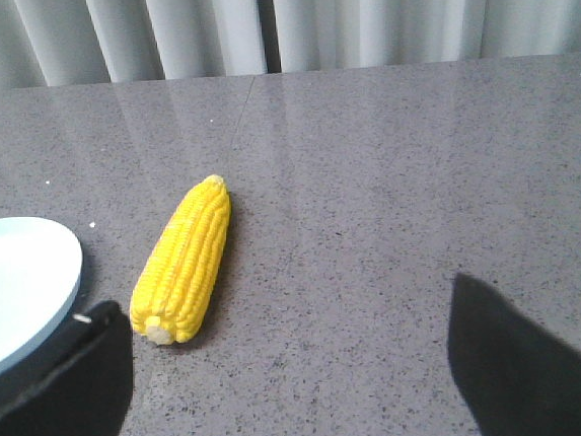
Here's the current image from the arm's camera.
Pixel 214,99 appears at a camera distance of 66.8 cm.
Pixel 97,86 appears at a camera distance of 74.0 cm.
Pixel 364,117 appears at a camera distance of 58.9 cm.
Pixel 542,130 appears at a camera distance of 52.6 cm.
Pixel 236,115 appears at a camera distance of 62.6 cm.
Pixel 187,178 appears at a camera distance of 51.9 cm.
